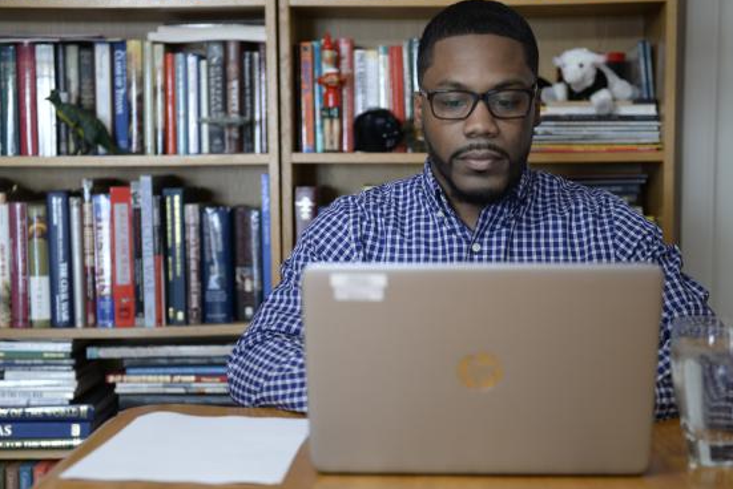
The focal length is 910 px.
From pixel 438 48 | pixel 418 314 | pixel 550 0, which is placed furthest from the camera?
pixel 550 0

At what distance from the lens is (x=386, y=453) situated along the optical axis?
2.86 feet

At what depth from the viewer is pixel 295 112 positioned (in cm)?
224

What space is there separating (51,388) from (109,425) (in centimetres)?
120

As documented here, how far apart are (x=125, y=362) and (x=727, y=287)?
1.59m

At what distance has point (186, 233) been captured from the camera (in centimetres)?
222

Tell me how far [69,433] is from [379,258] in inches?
38.0

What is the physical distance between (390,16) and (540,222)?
862 mm

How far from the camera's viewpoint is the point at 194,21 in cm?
235

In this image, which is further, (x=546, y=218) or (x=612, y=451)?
(x=546, y=218)

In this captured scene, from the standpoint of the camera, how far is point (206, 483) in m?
0.87

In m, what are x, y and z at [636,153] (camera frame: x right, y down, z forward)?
(0.63, -0.21, 2.12)

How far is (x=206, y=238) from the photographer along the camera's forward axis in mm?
2231

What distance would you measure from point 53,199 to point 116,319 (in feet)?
1.06

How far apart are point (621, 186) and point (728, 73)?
49 cm

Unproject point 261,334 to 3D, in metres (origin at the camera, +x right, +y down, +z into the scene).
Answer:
(-0.16, 0.14, 1.43)

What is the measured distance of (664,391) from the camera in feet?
3.61

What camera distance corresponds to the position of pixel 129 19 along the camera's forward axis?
2.36 meters

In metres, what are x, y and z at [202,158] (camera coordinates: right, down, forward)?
(-0.38, -0.20, 2.14)

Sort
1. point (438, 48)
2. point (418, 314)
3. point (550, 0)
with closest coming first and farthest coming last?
point (418, 314) → point (438, 48) → point (550, 0)

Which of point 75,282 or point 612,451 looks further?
point 75,282

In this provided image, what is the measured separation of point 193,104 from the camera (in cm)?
223

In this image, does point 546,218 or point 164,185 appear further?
point 164,185
